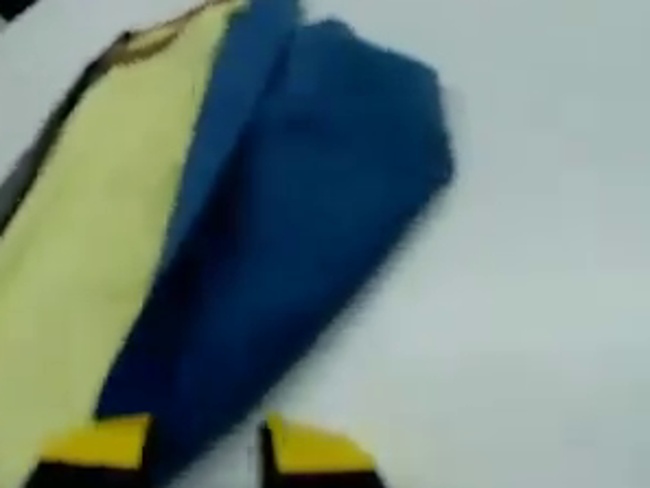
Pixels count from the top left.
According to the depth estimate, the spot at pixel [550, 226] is 0.123 meters from the camera.
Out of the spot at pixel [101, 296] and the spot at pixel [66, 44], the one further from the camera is the spot at pixel [66, 44].
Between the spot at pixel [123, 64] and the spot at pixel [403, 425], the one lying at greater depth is the spot at pixel [123, 64].
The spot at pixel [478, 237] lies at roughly 0.132 meters from the camera.
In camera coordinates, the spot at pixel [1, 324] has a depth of 0.179 meters.
